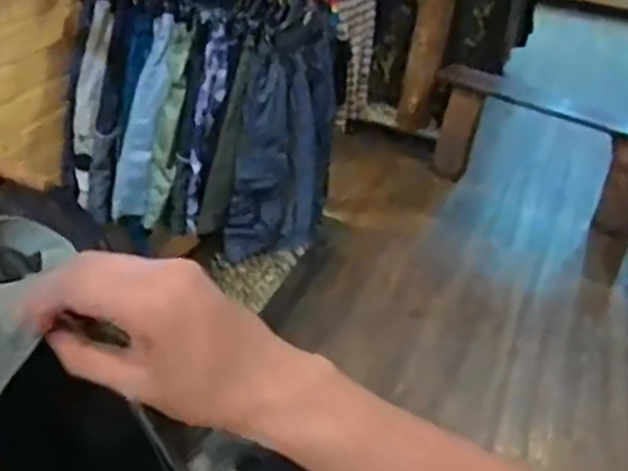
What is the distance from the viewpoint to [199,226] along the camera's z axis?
1.510 m

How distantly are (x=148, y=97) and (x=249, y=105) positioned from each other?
8.67 inches

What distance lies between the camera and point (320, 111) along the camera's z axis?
5.547ft

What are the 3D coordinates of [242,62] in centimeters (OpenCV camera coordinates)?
(-14.3, -33.8, 138.5)

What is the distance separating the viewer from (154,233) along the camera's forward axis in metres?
1.572

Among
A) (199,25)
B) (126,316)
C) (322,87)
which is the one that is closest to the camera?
(126,316)

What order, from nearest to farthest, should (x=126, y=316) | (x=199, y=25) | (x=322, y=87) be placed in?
1. (x=126, y=316)
2. (x=199, y=25)
3. (x=322, y=87)

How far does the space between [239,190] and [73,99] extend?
1.370 feet

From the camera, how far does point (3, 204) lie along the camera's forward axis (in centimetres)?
133.8

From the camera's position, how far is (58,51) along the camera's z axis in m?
1.446

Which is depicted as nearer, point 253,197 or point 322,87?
point 253,197

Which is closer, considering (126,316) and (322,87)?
(126,316)

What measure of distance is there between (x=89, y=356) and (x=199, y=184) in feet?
3.607

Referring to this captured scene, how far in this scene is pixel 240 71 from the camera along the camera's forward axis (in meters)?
1.397

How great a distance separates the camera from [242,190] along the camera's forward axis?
1487mm

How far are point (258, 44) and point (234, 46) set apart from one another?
0.161 ft

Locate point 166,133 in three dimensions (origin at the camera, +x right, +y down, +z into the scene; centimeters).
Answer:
(-31.2, -21.5, 148.4)

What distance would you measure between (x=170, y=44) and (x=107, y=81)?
166mm

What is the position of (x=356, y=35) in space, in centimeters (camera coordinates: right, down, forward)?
(12.0, -59.3, 213.7)

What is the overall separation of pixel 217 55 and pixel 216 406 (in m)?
1.127

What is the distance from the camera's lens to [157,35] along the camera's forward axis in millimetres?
1413

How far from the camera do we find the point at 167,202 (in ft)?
5.027

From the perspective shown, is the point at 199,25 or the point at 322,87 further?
the point at 322,87
